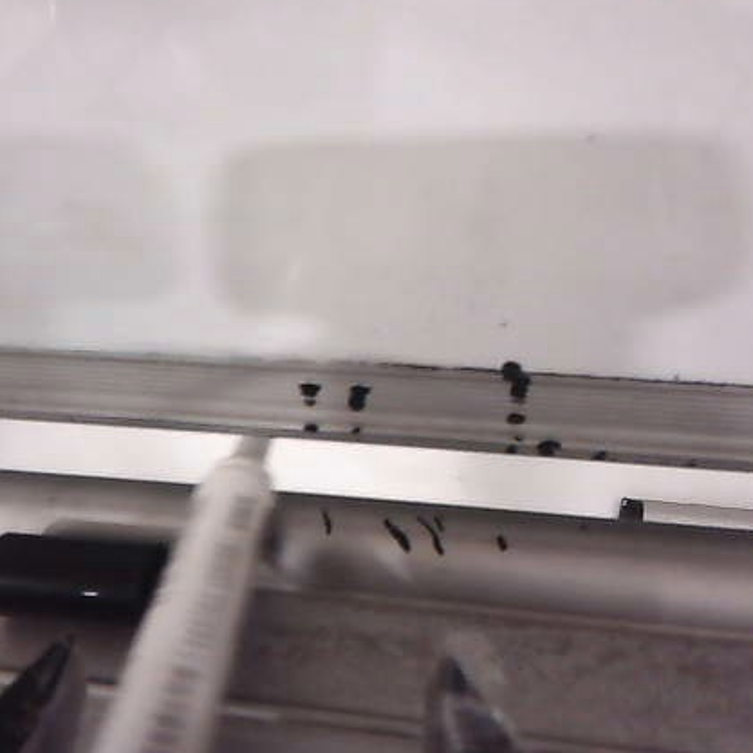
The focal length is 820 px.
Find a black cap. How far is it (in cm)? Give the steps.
Location: (73, 573)
Opposite edges: (70, 617), (76, 533)
Apparent size = √((76 - 70)² + (617 - 533)²) = 84 px
Physical size ≈ 1.5 cm
Distance from the camera = focal length · physical size / apparent size = 820 · 1.5 / 84 = 14.6 cm
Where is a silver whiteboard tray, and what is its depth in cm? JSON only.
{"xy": [750, 576], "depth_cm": 14.5}
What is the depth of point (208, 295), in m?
0.146
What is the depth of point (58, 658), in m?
0.088
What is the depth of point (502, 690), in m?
0.136
